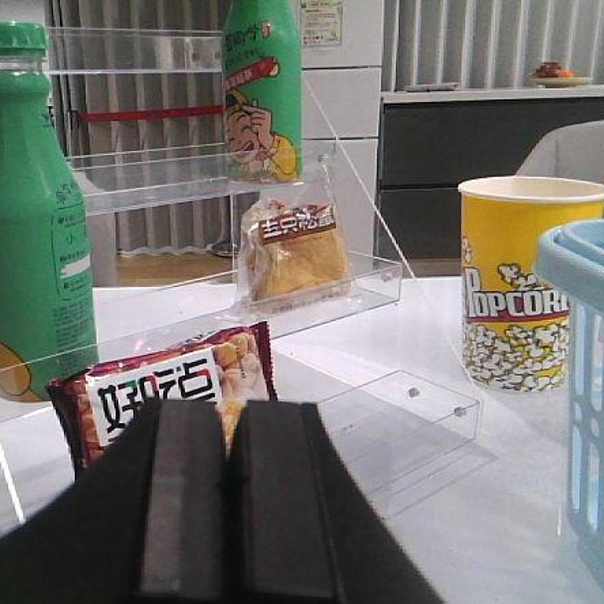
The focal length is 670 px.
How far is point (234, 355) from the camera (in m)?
0.402
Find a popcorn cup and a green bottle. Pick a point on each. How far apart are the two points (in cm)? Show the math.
Popcorn cup: at (516, 316), depth ~ 57.0 cm
Green bottle: at (29, 244), depth ~ 35.7 cm
Gap in the image plane ~ 35.3 cm
Depth gap = 57.0 - 35.7 = 21.3 cm
Total distance = sqrt(gap in the image plane**2 + depth gap**2) = sqrt(35.3**2 + 21.3**2) = 41.2 cm
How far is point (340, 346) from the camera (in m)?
0.715
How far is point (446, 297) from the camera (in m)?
0.862
